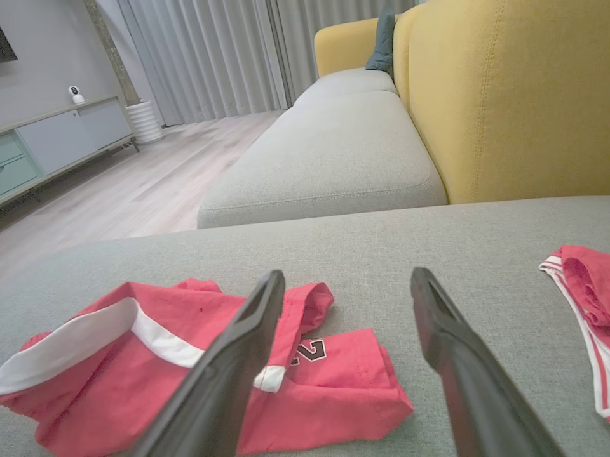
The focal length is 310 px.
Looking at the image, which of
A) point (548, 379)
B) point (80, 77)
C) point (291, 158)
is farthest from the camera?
point (80, 77)

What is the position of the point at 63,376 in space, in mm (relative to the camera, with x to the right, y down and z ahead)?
(-175, 107, 234)

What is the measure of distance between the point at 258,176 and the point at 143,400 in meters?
0.578

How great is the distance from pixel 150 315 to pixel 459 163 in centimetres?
55.3

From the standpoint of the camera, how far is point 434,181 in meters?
0.636

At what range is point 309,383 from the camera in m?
0.215

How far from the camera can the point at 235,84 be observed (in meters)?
3.785

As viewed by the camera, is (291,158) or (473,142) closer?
(473,142)

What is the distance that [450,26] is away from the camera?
0.584 m

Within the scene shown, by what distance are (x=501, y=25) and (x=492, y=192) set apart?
25.1 centimetres

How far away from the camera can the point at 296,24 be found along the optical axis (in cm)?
338.4

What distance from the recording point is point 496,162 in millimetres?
499

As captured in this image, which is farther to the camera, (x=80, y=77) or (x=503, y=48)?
(x=80, y=77)

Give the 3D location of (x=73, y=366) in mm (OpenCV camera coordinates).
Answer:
(-169, 101, 237)

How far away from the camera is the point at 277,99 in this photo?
3755 mm

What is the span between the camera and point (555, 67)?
1.344ft

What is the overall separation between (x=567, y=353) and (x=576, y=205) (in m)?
0.280

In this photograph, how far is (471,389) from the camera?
5.9cm

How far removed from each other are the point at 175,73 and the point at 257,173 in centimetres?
374.8

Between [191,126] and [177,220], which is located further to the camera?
[191,126]

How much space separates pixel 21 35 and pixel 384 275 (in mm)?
3478

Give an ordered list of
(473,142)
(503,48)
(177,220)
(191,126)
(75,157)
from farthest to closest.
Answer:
1. (191,126)
2. (75,157)
3. (177,220)
4. (473,142)
5. (503,48)

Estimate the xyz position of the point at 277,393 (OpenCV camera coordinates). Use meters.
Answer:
(-0.019, 0.114, 0.210)
